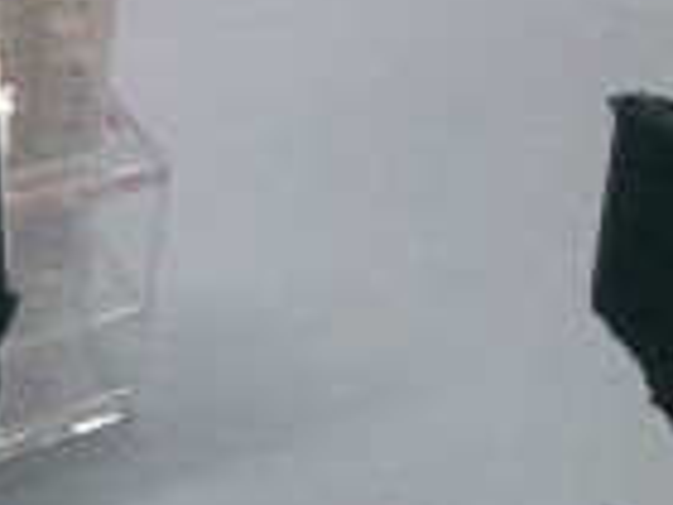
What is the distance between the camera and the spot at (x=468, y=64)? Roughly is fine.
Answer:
37 centimeters.
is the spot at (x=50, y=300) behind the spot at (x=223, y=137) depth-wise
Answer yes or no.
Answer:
no
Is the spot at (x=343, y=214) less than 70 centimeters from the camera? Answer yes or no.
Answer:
yes
